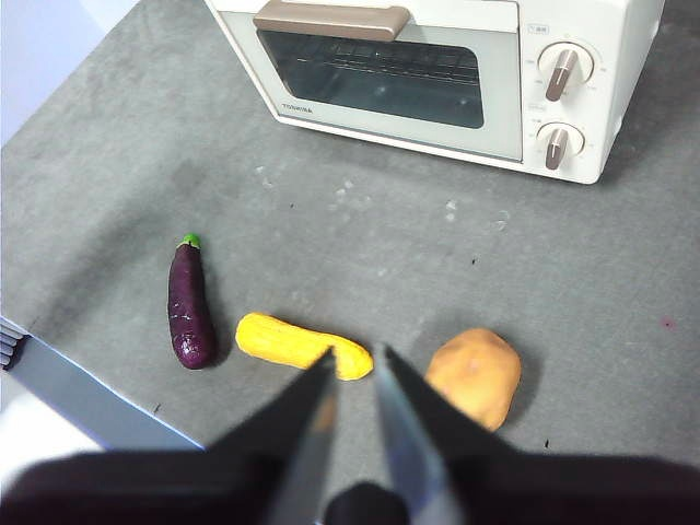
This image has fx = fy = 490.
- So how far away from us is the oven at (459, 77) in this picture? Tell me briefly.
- Looks like 40.2 cm.
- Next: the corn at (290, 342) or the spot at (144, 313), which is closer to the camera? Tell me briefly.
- The corn at (290, 342) is in front.
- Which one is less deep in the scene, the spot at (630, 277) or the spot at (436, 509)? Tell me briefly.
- The spot at (436, 509) is in front.
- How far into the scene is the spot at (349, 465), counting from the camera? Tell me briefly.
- It's 40.3 cm away.
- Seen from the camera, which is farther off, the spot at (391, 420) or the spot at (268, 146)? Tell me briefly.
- the spot at (268, 146)
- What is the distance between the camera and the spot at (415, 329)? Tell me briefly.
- It's about 44.3 cm away.
